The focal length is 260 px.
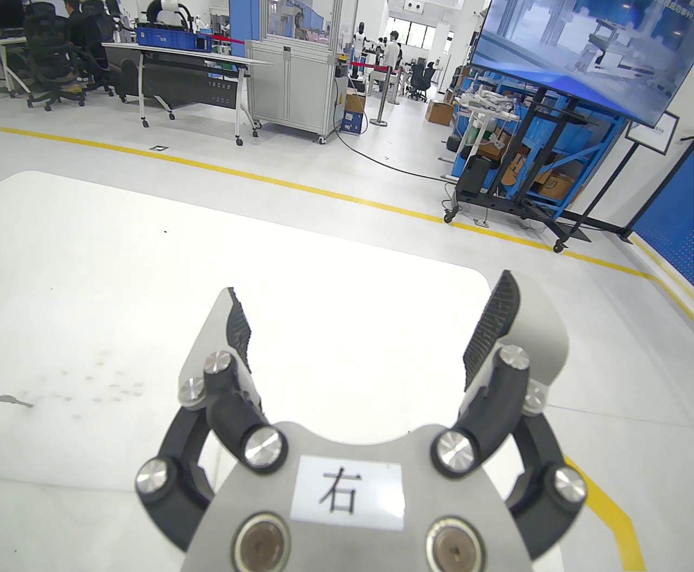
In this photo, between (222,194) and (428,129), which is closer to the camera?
(222,194)

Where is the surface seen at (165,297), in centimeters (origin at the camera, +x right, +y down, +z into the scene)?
(-25.1, 3.5, 33.0)

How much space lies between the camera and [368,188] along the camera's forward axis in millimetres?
2370

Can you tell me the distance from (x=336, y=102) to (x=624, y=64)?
106.86 inches

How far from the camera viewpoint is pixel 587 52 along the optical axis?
149.9cm

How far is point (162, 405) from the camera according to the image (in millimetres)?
240

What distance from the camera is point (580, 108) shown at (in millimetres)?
2024

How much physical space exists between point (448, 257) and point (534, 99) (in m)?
1.282

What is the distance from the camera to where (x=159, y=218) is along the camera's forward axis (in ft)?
1.454

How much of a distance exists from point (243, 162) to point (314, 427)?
2.557 metres

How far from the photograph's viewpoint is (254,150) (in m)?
2.536

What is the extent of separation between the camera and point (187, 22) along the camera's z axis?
111.30 inches

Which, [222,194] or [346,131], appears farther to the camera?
[346,131]

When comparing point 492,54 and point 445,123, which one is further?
point 445,123

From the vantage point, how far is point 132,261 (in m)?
0.362

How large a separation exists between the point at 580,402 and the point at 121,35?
17.754 ft

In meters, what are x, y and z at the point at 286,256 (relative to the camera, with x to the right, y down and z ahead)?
(-0.111, -0.025, 0.431)

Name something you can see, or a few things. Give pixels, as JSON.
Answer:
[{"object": "thin metal key", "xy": [15, 401]}]
